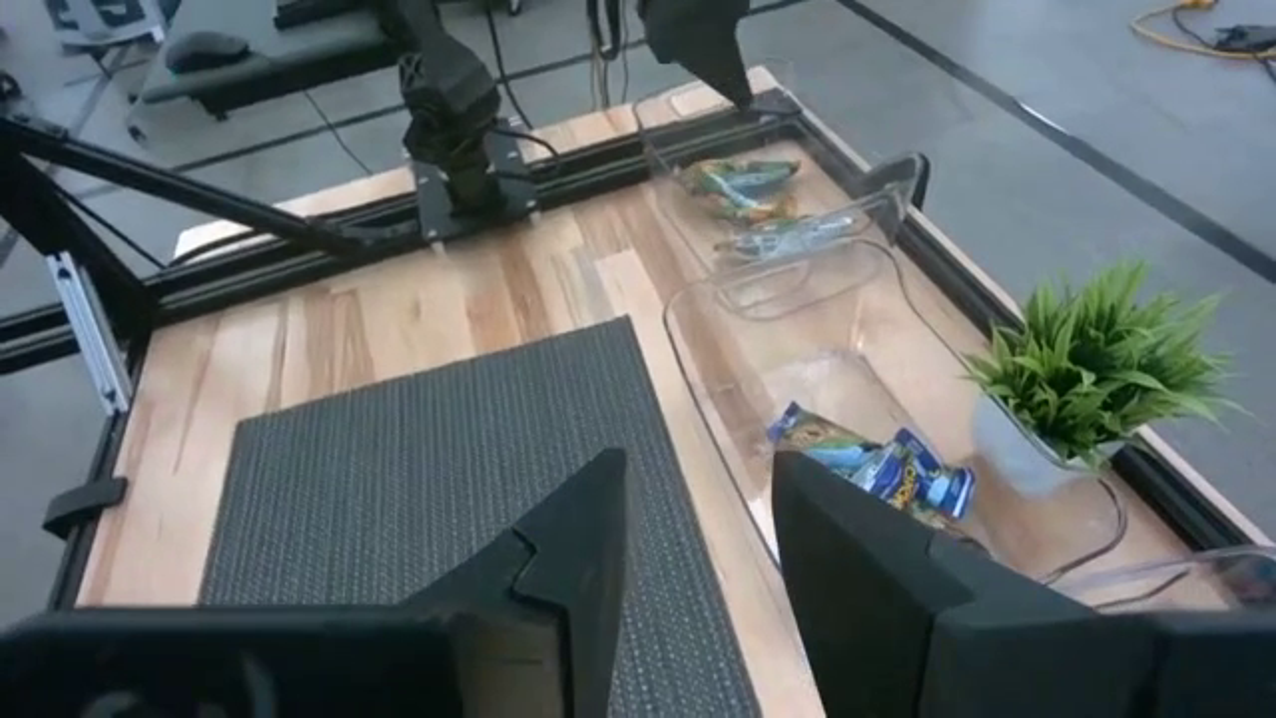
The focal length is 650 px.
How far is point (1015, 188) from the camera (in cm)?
198.2
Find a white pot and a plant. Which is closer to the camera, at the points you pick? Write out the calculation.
White pot: pixel (1025, 461), depth ≈ 39.7 cm
Plant: pixel (1101, 369), depth ≈ 33.9 cm
Depths: 33.9 < 39.7
Closer to the camera: plant
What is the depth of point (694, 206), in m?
0.685
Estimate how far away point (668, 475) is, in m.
0.478
